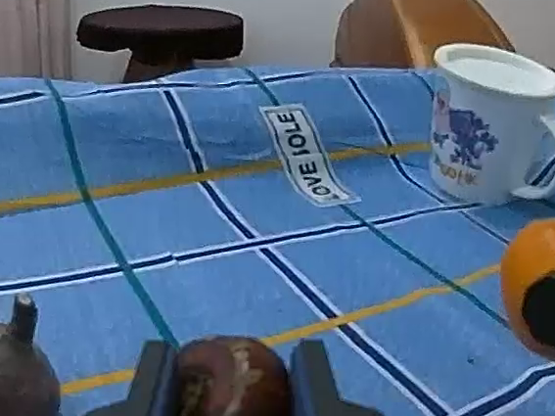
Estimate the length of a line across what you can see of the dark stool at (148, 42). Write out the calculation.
Physical size: about 55.2 cm
Endpoints: (87, 49), (243, 32)
Size in the image = sqrt((243 - 87)^2 + (49 - 32)^2) = 157 px
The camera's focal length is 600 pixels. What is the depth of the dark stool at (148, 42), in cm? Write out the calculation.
Depth = focal length * physical size / size in the image = 600 * 55.2 / 157 = 211.0 cm
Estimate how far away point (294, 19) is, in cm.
243.6
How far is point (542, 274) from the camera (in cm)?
14.0
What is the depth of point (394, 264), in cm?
32.4
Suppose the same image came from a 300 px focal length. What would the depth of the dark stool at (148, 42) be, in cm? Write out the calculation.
Depth = focal length * physical size / size in the image = 300 * 55.2 / 157 = 105.5 cm
